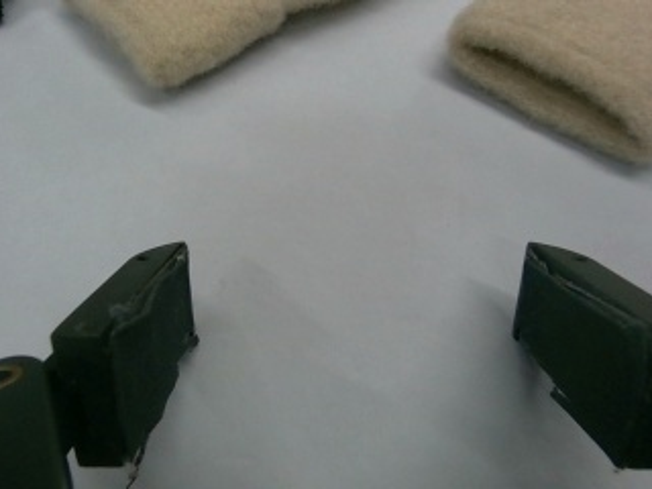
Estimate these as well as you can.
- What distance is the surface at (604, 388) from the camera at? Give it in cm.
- 6.9 centimetres
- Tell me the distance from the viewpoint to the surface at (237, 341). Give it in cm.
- 9.6 centimetres
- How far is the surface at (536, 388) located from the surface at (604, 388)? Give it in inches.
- 0.9 inches
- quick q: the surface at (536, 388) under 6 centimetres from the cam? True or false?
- false
